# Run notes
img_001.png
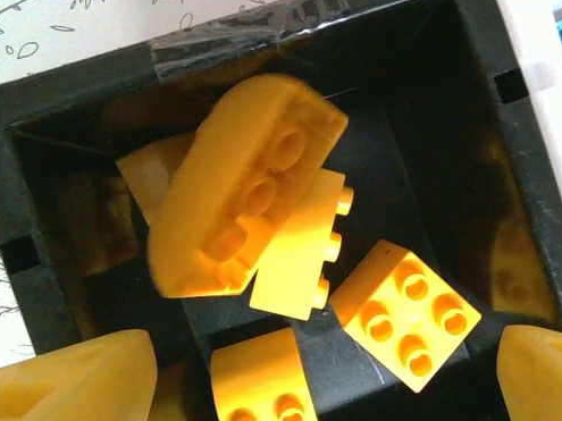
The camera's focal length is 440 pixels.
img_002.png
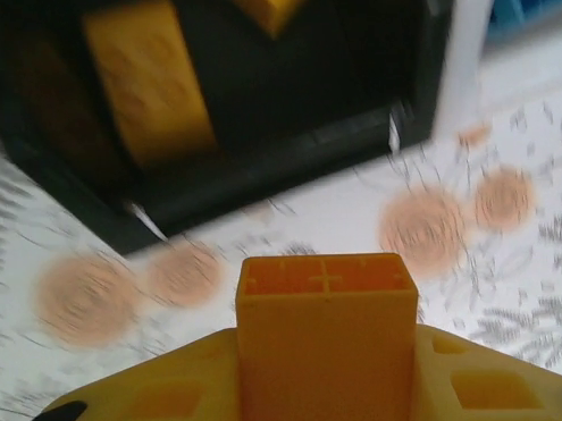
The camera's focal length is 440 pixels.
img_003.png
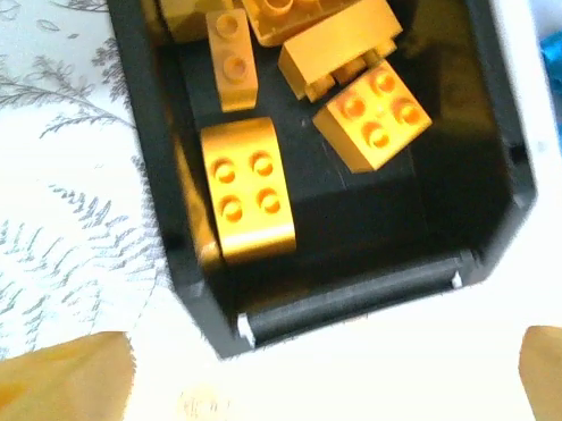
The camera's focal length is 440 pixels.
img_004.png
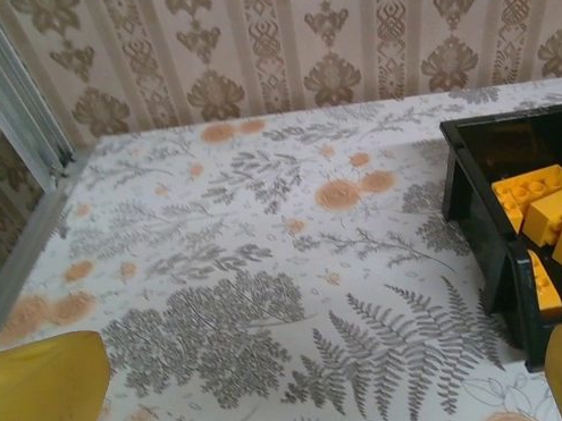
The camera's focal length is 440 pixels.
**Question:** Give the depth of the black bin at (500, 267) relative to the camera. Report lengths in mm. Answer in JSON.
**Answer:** {"value_mm": 259}

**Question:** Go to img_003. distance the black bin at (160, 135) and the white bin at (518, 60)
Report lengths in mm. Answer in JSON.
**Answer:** {"value_mm": 120}

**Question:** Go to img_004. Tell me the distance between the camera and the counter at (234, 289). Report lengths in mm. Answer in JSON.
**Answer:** {"value_mm": 356}

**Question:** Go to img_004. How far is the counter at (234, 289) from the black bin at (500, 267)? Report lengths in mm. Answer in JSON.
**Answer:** {"value_mm": 197}

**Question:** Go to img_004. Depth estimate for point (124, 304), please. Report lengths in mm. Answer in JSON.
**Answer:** {"value_mm": 364}

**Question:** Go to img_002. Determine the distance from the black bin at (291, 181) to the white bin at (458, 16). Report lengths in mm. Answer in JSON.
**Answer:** {"value_mm": 74}

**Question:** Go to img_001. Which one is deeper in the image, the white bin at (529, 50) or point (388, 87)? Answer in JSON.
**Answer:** {"value": "point (388, 87)"}

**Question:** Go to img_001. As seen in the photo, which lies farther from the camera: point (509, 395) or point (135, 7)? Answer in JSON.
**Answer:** {"value": "point (135, 7)"}

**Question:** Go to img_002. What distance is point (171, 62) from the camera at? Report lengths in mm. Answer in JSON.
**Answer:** {"value_mm": 161}

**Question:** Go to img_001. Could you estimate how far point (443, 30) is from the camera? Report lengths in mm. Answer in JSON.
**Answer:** {"value_mm": 104}

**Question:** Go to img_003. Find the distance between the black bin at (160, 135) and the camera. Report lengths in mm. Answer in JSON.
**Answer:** {"value_mm": 131}

